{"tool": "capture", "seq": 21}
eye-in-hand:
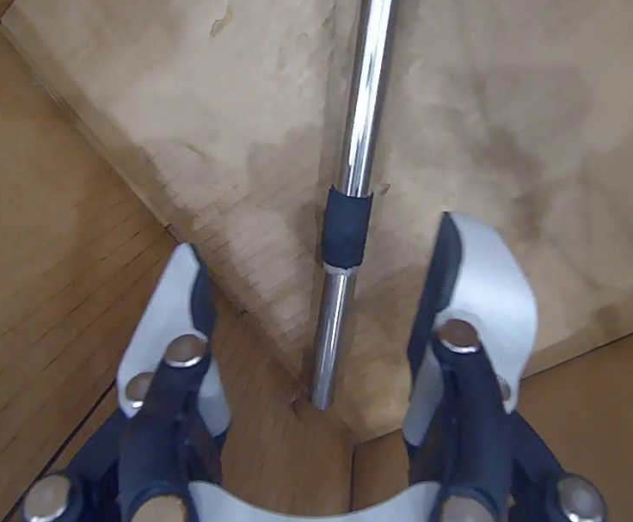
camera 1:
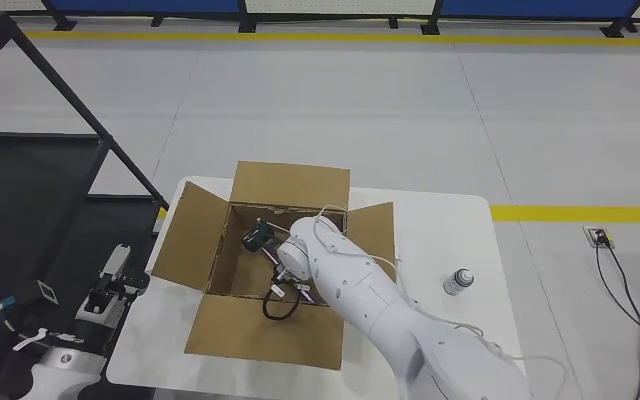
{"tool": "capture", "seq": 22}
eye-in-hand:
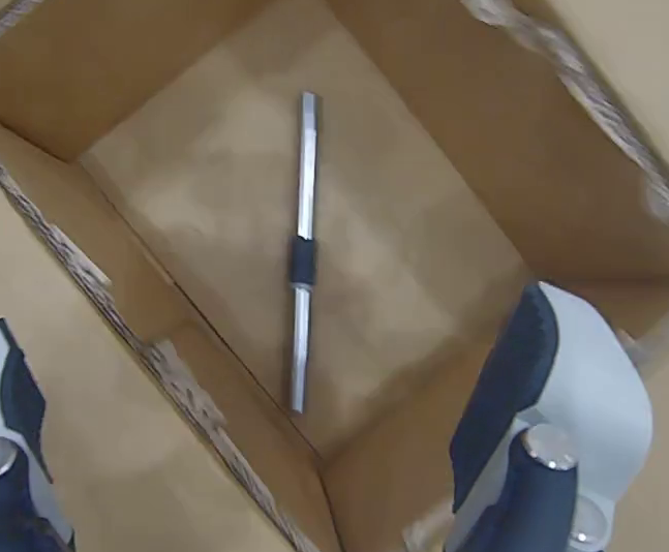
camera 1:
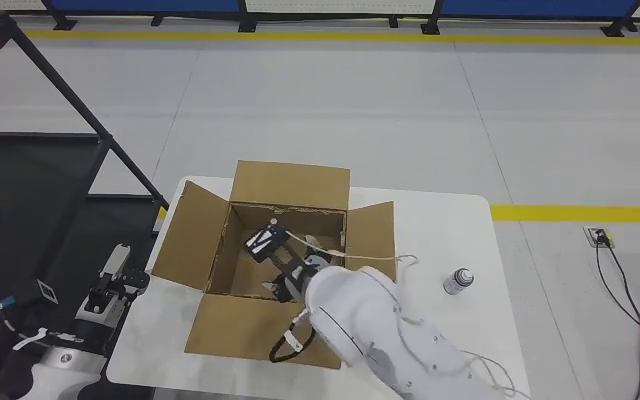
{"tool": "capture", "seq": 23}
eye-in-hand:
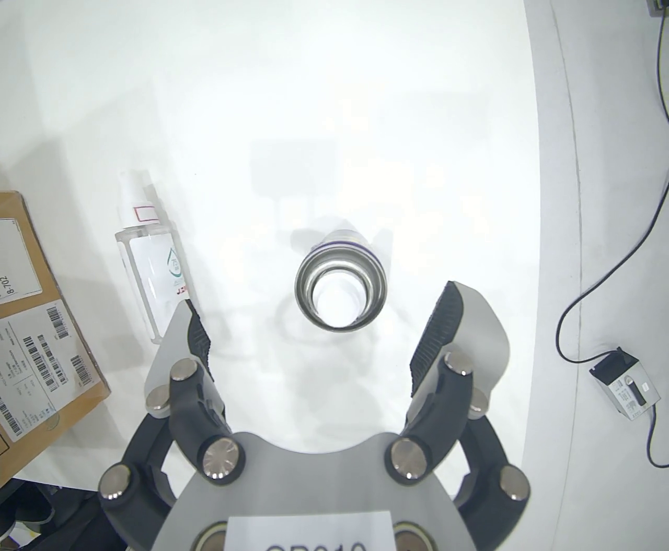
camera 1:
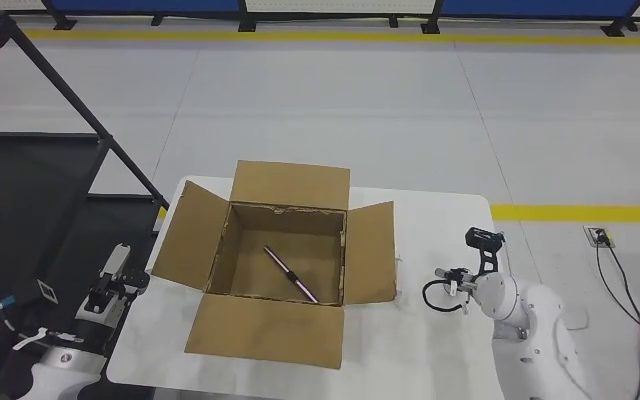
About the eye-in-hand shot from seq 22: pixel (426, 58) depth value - 0.309 m
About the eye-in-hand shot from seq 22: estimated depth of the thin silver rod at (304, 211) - 0.358 m
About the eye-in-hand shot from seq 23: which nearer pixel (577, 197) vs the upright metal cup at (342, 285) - the upright metal cup at (342, 285)
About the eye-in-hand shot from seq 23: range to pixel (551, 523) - 1.016 m
